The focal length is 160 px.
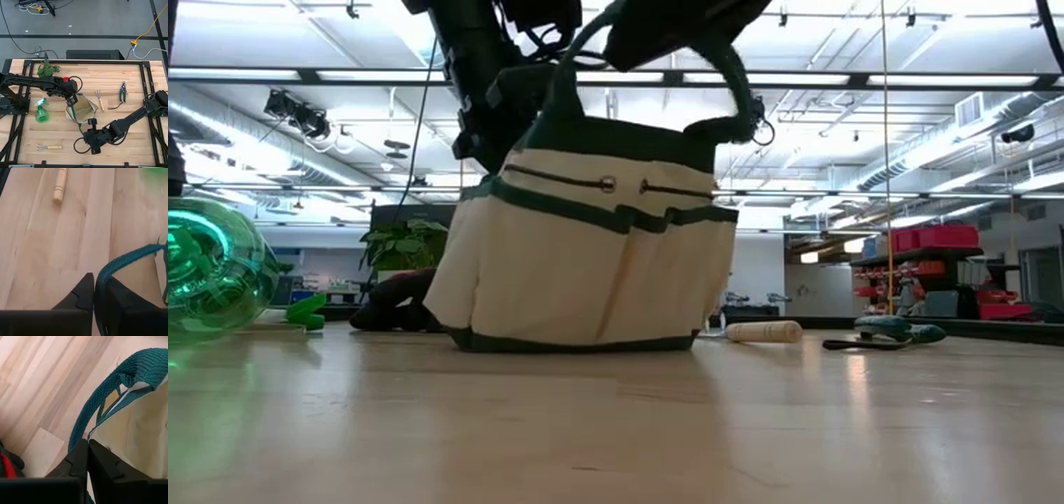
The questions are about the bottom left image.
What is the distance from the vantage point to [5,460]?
176mm

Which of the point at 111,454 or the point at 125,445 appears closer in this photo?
the point at 111,454

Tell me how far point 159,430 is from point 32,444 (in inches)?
6.78

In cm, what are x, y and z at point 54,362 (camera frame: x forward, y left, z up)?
(23.0, 4.3, 8.4)

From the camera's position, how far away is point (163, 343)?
243 millimetres

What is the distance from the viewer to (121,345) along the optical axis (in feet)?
0.78

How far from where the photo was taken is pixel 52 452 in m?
0.22

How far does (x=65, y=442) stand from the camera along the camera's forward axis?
0.23 m

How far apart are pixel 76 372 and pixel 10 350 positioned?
10.2cm

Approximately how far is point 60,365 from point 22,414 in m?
0.09

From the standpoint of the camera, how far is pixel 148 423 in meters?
0.22

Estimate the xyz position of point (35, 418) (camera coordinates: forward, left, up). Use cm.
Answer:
(22.4, 6.9, 0.1)

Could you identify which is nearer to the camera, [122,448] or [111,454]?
[111,454]

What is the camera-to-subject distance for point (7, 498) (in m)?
0.04

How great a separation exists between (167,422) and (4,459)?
209 millimetres

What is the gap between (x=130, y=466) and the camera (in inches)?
2.73

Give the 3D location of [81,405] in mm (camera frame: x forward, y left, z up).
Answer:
(229, 3, 20)

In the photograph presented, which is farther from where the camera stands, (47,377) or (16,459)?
(47,377)

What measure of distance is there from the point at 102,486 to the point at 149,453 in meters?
0.17

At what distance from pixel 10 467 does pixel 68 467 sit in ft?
0.45

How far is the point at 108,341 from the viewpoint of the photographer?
23.8 cm

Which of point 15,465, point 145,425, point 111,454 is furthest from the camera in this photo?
point 145,425

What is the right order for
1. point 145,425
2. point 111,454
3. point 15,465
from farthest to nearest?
point 145,425 → point 15,465 → point 111,454
